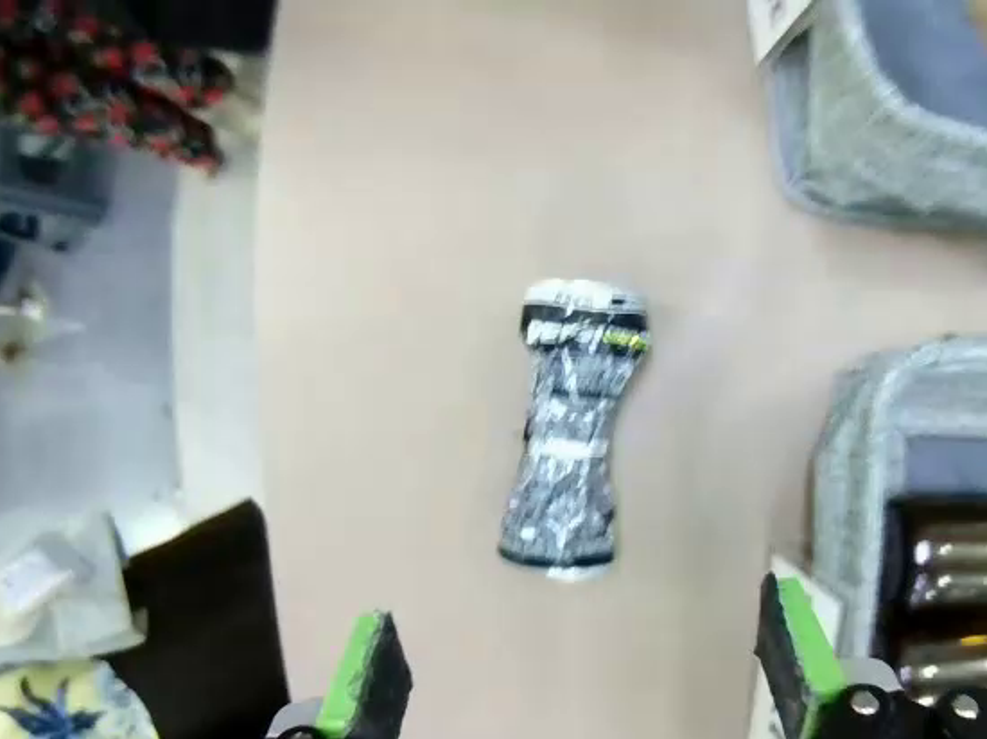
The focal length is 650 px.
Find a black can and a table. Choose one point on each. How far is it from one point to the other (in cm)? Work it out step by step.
Black can: pixel (576, 429), depth ≈ 28.0 cm
Table: pixel (422, 269), depth ≈ 33.7 cm
Offset in the image plane ≈ 11.7 cm
Depth offset = 33.7 - 28.0 = 5.7 cm
Straight-line distance = √(offset in the image plane² + depth offset²) = √(11.7² + 5.7²) = 13.0 cm
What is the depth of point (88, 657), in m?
0.388
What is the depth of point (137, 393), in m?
1.557
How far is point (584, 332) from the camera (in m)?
0.270
